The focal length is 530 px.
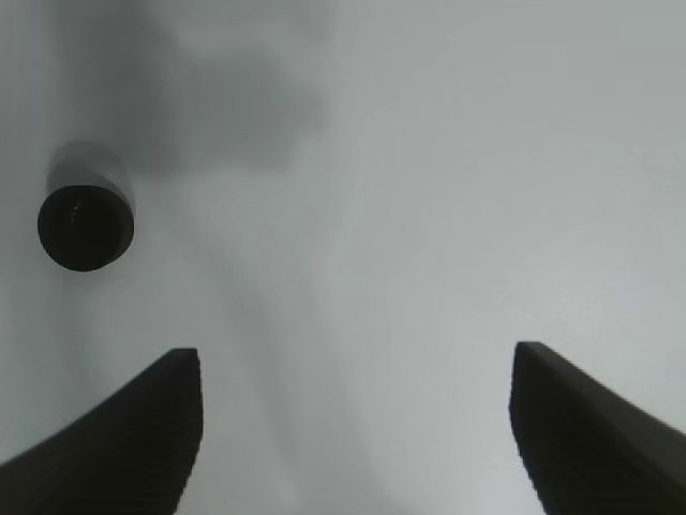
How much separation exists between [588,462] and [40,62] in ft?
1.152

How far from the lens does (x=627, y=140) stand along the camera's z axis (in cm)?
33.9

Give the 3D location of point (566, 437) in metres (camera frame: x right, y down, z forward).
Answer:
(0.039, 0.034, 0.094)

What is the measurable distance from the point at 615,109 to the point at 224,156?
0.244m

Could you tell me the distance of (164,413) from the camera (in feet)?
0.321

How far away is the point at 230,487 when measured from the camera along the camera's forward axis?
1.240 feet

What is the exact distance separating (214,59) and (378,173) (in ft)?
0.396

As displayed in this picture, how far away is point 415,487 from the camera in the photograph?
0.381 m

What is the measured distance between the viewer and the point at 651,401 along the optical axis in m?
0.372

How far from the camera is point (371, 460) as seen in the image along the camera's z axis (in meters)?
0.377

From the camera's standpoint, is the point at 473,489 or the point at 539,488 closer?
the point at 539,488

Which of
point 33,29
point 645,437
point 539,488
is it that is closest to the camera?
point 645,437

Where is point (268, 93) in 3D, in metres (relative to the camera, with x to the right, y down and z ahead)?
(-0.046, -0.089, 0.329)

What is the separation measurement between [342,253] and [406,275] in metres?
0.045

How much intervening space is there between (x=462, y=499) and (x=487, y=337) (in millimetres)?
121

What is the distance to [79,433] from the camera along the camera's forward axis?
0.083 m

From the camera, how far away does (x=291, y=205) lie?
34.2 cm

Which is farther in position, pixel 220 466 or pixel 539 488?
pixel 220 466

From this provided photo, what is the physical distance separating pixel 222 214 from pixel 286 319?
81mm

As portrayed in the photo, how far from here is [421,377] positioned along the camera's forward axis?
36.6cm

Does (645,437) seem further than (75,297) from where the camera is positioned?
No

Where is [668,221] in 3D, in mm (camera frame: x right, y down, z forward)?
(209, -11, 349)

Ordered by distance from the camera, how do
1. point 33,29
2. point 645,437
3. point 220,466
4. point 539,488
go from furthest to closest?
point 220,466
point 33,29
point 539,488
point 645,437
